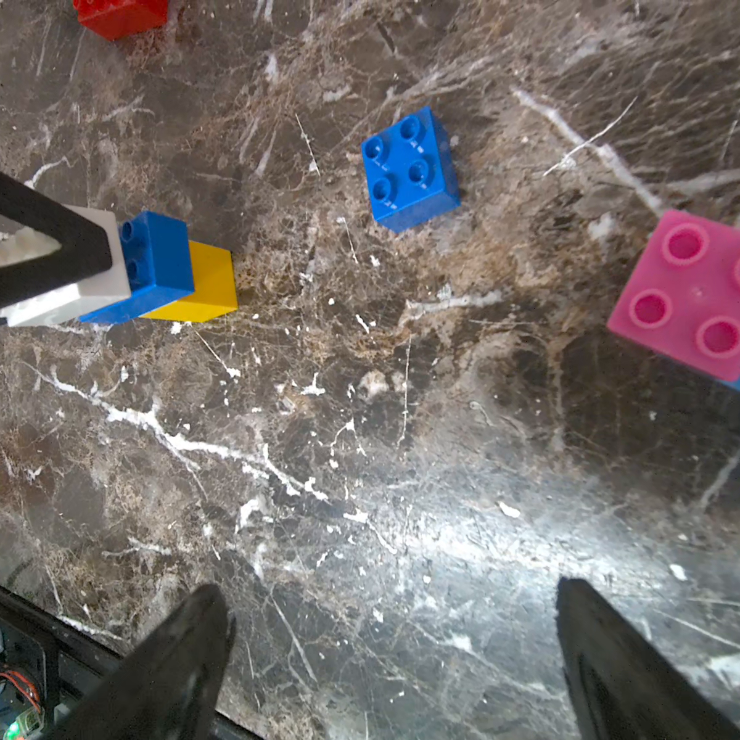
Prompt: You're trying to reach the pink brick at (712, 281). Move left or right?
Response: right

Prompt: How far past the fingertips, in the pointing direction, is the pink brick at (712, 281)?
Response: 1.5 in

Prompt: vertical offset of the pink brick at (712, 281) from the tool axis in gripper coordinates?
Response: 2.4 in up

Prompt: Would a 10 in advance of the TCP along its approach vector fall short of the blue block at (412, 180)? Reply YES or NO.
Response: NO

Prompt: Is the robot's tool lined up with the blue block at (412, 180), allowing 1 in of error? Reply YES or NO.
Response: NO

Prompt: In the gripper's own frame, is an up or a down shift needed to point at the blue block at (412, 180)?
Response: up

